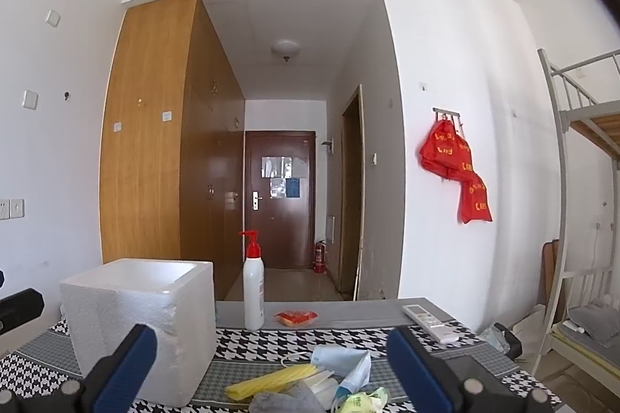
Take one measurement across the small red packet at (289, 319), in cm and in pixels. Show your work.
True size ≈ 7.9 cm
Edge pixels: (276, 319), (314, 319)
Size in pixels = 314 - 276 = 38 px
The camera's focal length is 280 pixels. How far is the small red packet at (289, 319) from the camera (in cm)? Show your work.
Depth = focal length · true size / size in pixels = 280 · 7.9 / 38 = 58.2 cm
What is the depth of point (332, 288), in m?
3.21
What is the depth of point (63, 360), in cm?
35.7
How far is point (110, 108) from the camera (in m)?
1.44
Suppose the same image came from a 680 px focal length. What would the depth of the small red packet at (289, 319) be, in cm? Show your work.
Depth = focal length · true size / size in pixels = 680 · 7.9 / 38 = 141.4 cm
